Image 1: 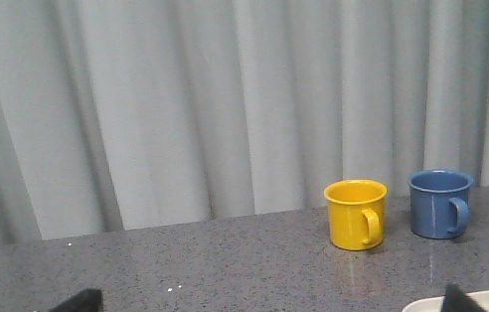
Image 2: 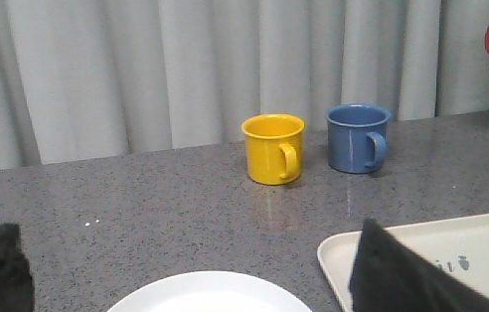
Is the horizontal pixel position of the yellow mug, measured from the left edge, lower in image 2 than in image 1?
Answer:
Yes
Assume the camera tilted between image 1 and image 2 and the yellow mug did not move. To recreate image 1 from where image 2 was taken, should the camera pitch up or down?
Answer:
Up
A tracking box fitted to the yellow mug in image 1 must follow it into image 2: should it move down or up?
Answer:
Up
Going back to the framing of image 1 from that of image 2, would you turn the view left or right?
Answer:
Left
